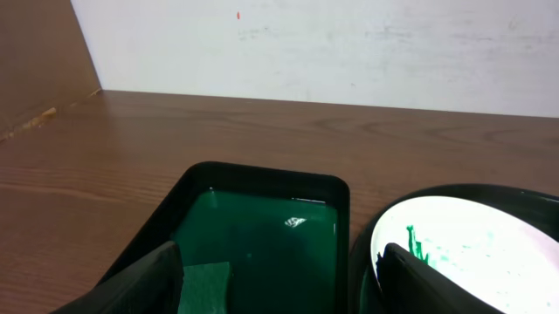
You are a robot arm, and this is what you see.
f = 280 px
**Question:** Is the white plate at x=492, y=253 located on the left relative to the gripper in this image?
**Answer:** Nope

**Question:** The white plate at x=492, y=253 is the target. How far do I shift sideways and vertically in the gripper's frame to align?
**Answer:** It's 20.7 cm to the right and 13.4 cm down in the gripper's frame.

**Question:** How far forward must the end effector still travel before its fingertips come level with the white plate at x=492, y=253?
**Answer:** Looks like 13.6 cm.

